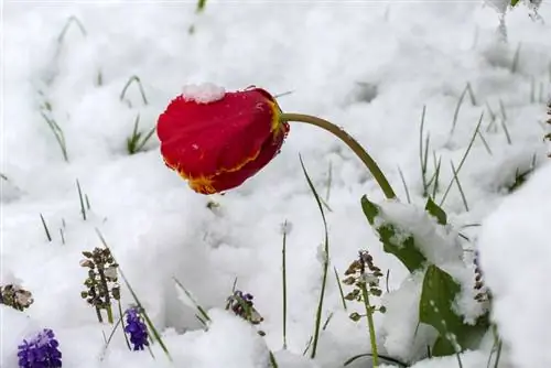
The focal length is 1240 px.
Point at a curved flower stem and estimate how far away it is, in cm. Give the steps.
Position in the image: (349, 143)
Edge pixels: (281, 114), (395, 194)
Size in pixels = √((395 − 281)² + (194 − 114)²) = 139 px
Real size ≈ 6.5 cm
Depth = focal length × real size ÷ size in pixels = 1240 × 6.5 ÷ 139 = 58.0 cm
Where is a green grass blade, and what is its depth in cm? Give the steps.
Position in the image: (324, 263)
Edge pixels: (300, 158), (313, 358)
Size in pixels = √((313 − 300)² + (358 − 158)²) = 200 px
Real size ≈ 9.8 cm
Depth = focal length × real size ÷ size in pixels = 1240 × 9.8 ÷ 200 = 60.8 cm
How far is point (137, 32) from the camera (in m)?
1.007
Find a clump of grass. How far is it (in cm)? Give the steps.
Position in the image: (138, 138)
Edge pixels: (131, 153), (139, 115)
Size in pixels = √((139 − 131)² + (153 − 115)²) = 39 px
Real size ≈ 2.7 cm
Depth = focal length × real size ÷ size in pixels = 1240 × 2.7 ÷ 39 = 85.8 cm
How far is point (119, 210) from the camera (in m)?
0.766
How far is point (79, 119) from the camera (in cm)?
90.1
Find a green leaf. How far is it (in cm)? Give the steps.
Position in the image: (446, 315)
Edge pixels: (427, 269), (464, 349)
Size in pixels = √((464 − 427)² + (349 − 269)²) = 88 px
Real size ≈ 3.9 cm
Depth = focal length × real size ÷ size in pixels = 1240 × 3.9 ÷ 88 = 55.0 cm
